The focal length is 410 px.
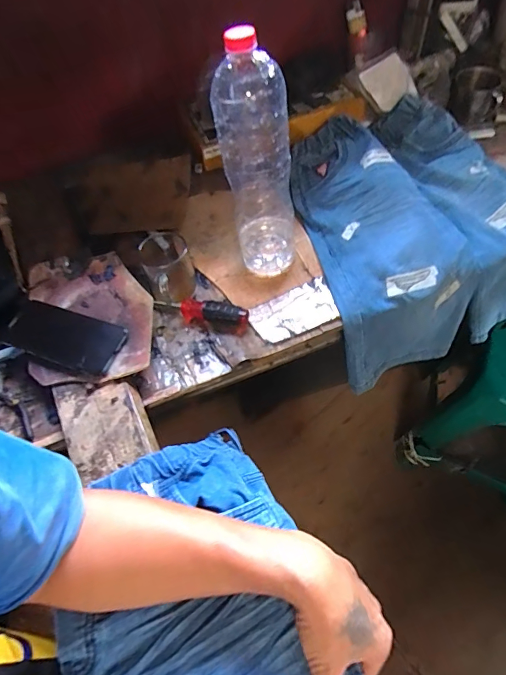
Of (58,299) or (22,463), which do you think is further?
(58,299)

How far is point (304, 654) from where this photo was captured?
33.9 cm

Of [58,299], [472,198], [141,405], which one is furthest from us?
[472,198]

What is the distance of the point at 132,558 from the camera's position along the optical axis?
34.4 centimetres

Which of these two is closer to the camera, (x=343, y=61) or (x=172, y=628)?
(x=172, y=628)

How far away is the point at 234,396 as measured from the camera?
1.471 metres

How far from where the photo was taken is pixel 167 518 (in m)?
0.367

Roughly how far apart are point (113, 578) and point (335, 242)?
0.535 metres

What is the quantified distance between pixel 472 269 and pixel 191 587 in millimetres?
568

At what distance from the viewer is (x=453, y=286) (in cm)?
62.0

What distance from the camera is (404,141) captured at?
0.771 meters

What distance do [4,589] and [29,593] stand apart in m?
0.032

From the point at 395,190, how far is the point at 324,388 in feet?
3.007

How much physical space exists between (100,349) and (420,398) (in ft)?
3.842

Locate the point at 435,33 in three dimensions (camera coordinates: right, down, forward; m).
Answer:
(0.377, -0.627, 0.843)

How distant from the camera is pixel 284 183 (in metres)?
0.535

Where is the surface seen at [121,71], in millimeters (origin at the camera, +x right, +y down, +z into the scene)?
(-238, -481, 739)

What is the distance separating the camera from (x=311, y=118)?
820mm

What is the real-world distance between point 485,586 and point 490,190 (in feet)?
3.248

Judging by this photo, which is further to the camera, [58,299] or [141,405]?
[58,299]

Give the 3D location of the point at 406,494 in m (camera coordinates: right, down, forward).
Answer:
(0.469, 0.478, 1.245)

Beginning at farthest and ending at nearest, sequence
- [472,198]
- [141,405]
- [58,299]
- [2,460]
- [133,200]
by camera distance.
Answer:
[133,200] > [472,198] > [58,299] > [141,405] > [2,460]

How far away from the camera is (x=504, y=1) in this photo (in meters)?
0.941
